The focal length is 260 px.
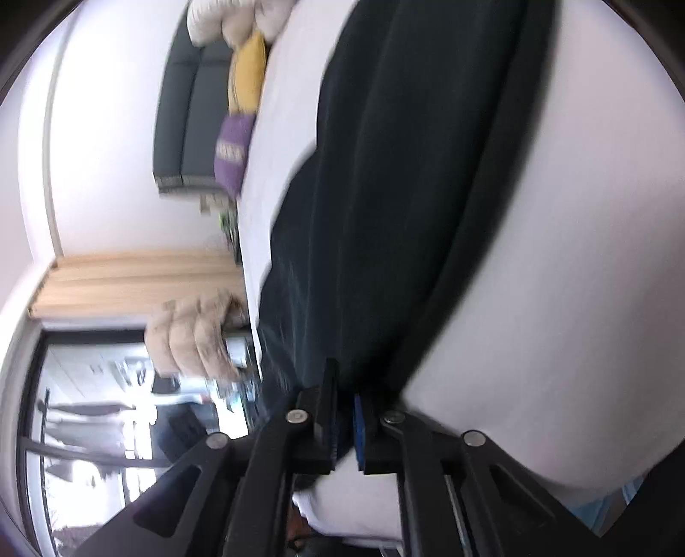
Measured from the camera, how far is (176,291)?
1.56m

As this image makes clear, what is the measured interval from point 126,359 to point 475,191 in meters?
2.39

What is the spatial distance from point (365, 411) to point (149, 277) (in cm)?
204.8

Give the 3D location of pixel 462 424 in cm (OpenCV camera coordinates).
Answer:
(4.2, 4.5, 7.6)

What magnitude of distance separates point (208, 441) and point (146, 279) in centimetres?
202.3

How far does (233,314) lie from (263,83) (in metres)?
1.26

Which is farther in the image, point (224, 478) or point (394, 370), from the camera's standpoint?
point (394, 370)

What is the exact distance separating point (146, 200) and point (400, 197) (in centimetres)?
222.8

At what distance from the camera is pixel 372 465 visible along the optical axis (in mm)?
65

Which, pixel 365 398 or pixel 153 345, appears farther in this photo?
pixel 153 345

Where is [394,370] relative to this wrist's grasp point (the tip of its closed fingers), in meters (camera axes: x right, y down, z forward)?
(0.022, -0.003, -0.020)

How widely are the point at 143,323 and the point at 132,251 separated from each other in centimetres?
74.6

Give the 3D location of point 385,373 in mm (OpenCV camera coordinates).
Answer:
(20, 36, 114)

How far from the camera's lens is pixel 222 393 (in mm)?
1576

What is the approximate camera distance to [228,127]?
38.89 inches

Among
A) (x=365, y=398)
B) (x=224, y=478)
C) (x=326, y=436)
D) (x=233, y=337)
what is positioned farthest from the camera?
(x=233, y=337)

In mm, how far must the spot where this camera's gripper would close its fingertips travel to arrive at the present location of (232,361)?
1445

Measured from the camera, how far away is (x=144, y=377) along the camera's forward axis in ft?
6.24

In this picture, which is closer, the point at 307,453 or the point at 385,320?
the point at 307,453

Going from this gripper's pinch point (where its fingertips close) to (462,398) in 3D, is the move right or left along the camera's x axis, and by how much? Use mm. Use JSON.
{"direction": "right", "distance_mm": 40}

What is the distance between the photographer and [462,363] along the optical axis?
0.08 m

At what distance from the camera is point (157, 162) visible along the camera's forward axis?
4.437 feet

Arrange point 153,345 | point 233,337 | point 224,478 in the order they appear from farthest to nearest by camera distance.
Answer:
point 233,337 → point 153,345 → point 224,478

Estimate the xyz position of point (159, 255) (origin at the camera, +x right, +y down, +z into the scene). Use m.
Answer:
(-1.482, -0.318, 1.744)

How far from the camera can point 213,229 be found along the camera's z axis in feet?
6.35

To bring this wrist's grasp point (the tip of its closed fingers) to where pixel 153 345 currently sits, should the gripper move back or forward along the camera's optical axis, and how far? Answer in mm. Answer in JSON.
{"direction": "forward", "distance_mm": 1065}

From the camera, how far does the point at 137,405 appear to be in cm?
184.2
